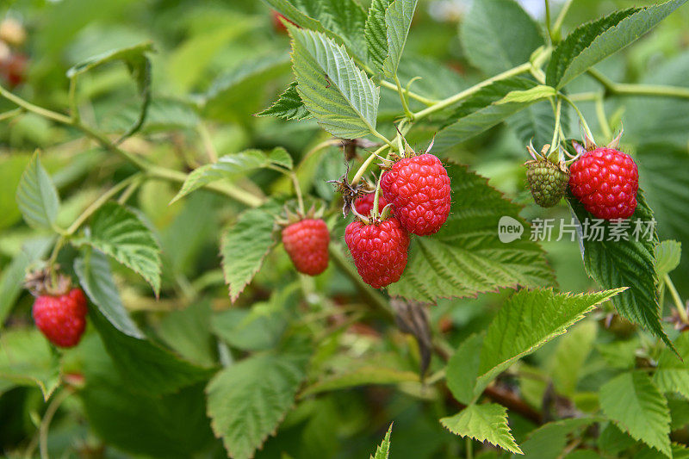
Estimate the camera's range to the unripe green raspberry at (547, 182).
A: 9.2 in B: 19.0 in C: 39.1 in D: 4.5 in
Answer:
A
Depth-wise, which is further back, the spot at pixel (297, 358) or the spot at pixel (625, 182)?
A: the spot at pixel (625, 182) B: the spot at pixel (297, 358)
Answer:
B
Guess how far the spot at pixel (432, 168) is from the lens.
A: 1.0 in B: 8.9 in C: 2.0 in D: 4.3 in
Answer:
B
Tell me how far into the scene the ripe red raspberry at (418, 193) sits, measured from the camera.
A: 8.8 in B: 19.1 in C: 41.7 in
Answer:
A
